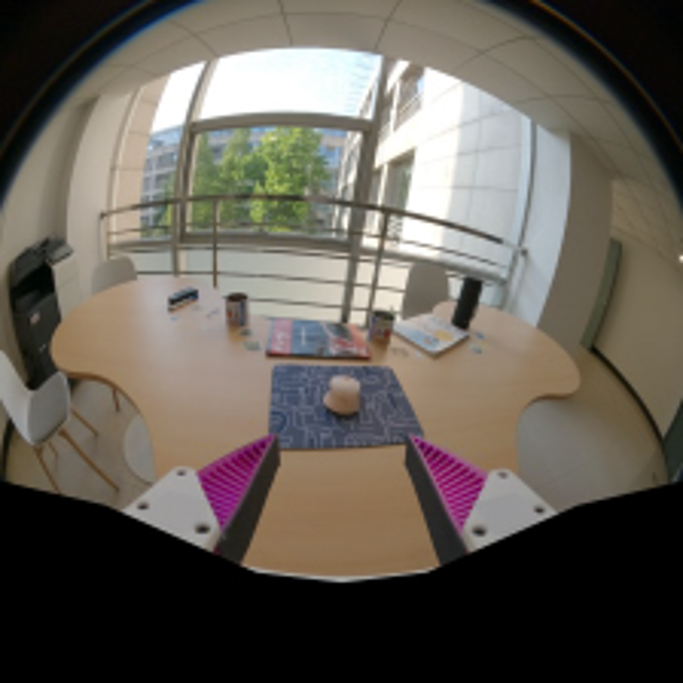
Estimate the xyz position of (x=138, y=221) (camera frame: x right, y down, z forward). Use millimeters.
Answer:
(-1920, -1129, 1746)

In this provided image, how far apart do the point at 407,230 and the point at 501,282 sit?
3.517 feet

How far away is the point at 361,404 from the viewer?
561 millimetres

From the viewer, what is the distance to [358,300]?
7.313 feet

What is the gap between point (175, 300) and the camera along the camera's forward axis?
2.748 ft

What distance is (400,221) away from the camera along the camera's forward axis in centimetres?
201.5

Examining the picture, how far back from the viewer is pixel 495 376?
0.727 metres

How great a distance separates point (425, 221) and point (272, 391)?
1.866m

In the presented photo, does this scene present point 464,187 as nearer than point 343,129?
No

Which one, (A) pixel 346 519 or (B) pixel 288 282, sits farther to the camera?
(B) pixel 288 282

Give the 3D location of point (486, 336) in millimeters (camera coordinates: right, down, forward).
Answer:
(589, -15, 979)

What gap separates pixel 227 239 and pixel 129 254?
113.9 cm

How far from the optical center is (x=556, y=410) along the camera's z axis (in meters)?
0.607

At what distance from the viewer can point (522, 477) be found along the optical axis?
0.400 meters

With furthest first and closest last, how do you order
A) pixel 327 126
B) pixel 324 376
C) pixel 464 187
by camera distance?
pixel 464 187, pixel 327 126, pixel 324 376

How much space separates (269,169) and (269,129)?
0.371 metres

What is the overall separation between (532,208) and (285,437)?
8.995ft

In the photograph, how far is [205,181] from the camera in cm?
169.2

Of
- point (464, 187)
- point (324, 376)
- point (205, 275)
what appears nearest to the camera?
point (324, 376)

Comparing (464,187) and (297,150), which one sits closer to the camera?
(297,150)

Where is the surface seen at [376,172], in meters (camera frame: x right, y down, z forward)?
(0.283, -1.379, 1.862)

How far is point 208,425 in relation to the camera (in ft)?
1.451

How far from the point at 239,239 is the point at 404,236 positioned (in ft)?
4.498
